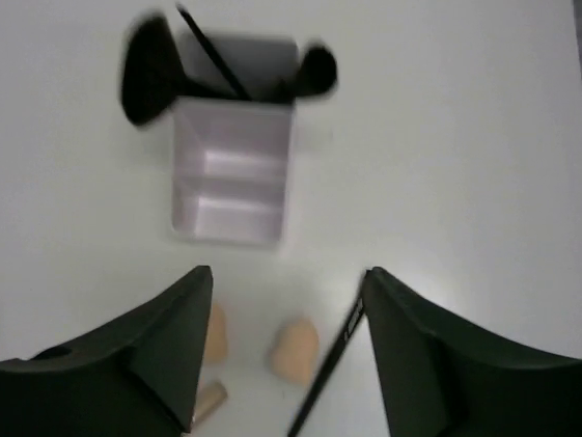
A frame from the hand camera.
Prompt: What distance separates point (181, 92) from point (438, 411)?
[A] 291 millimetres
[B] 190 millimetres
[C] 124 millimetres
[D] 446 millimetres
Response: [A] 291 millimetres

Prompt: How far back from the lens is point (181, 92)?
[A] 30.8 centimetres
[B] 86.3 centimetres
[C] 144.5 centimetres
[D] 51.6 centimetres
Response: [A] 30.8 centimetres

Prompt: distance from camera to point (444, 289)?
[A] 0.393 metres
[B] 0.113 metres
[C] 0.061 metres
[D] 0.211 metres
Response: [A] 0.393 metres

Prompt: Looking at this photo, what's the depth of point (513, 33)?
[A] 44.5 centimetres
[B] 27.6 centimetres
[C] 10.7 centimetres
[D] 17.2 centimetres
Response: [A] 44.5 centimetres

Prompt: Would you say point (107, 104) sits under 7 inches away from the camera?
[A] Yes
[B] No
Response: [B] No

